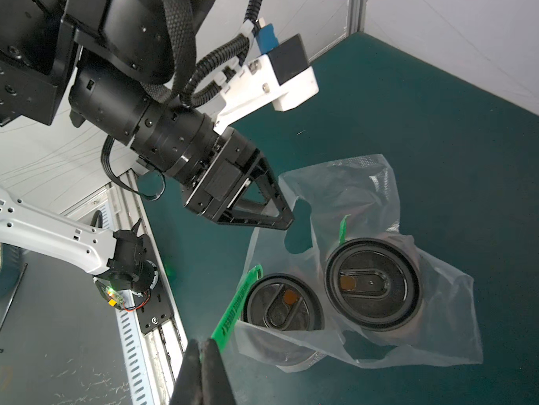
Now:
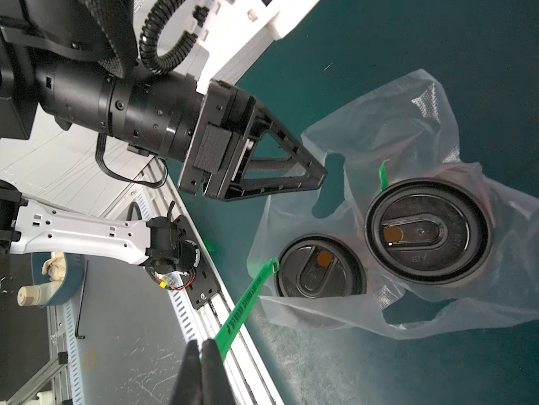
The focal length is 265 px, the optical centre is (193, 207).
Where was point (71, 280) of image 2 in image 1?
[2, 283]
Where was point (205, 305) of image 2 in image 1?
[155, 331]
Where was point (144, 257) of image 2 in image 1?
[104, 268]
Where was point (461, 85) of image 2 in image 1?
[399, 174]
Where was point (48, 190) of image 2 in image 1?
[3, 178]
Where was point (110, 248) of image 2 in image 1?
[70, 251]
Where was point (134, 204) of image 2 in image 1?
[98, 212]
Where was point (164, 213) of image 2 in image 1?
[128, 229]
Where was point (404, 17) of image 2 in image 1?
[362, 110]
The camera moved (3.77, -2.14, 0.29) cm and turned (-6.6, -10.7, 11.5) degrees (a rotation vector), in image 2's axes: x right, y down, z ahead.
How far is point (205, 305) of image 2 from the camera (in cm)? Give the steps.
Match in image 1: (155, 331)
Lens distortion: small, but non-square pixels can throw off triangulation
Estimated depth ≈ 52.8 cm
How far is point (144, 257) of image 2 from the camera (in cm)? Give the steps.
Match in image 1: (104, 268)
Lens distortion: small
Without the rotation = (104, 268) rotated by (6.6, 10.7, -11.5) degrees = (167, 246)
Disparity in x = 167 - 144 = 23 px
Pixels from centre = 167 - 193 = -26 px
Depth = (focal length × move right - pixels from centre × move ahead) / disparity = (265 × 3.77 - (-26) × 0.29) / 23 = (999.05 - (-7.54)) / 23 = 1006.59 / 23 = 43.8 cm
